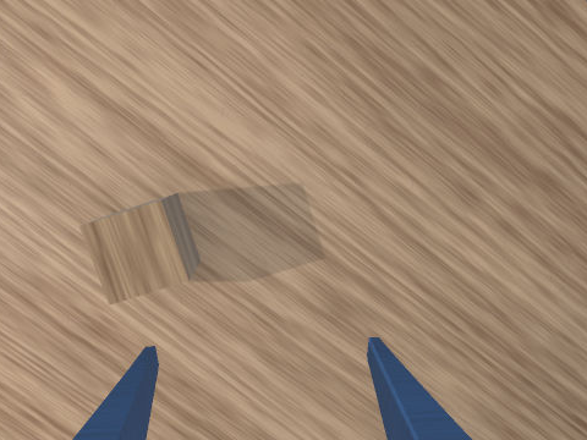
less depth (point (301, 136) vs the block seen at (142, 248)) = The block seen at (142, 248).
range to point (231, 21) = 11in.
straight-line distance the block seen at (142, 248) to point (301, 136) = 5in.
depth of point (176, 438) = 13in.
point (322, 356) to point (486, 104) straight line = 8in.
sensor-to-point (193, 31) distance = 11in.
